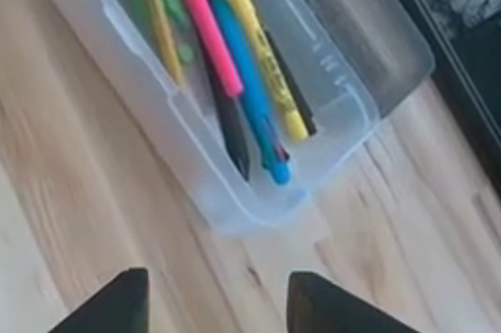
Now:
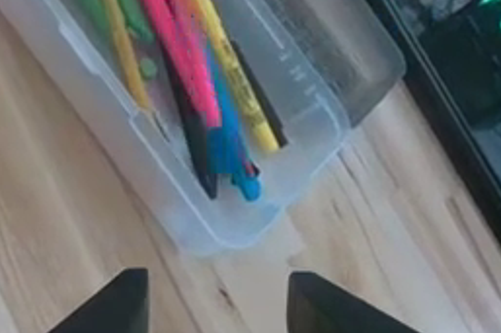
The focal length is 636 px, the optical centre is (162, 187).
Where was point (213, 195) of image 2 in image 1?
[246, 177]
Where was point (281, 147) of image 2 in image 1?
[311, 135]
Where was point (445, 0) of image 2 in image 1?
[477, 6]
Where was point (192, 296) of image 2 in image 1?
[221, 272]
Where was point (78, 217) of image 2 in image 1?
[116, 190]
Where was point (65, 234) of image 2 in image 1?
[103, 206]
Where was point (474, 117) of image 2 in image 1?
out of view
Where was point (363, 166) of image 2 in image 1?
[390, 159]
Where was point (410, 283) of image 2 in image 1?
[433, 274]
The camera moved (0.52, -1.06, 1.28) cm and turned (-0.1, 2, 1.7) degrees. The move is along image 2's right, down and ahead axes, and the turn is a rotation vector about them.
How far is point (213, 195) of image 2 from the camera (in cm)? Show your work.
Same point in image 1: (246, 177)
Lens distortion: small
Without the rotation = (246, 177) rotated by (0.1, -2, -1.7) degrees = (223, 174)
Parallax in y = 174 - 195 = -21 px
Pixels from centre = 174 - 187 = -13 px
Depth = (focal length * move down - pixels from centre * move ahead) / parallax = (636 * (-1.06) - (-13) * 1.28) / (-21) = (-674.16 - (-16.64)) / (-21) = -657.52 / (-21) = 31.3 cm
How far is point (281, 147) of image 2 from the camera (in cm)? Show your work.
Same point in image 1: (311, 135)
Lens distortion: small
Without the rotation = (311, 135) rotated by (0.1, -2, -1.7) degrees = (286, 130)
Parallax in y = 130 - 147 = -17 px
Pixels from centre = 130 - 187 = -57 px
Depth = (focal length * move down - pixels from centre * move ahead) / parallax = (636 * (-1.06) - (-57) * 1.28) / (-17) = (-674.16 - (-72.96)) / (-17) = -601.2 / (-17) = 35.4 cm
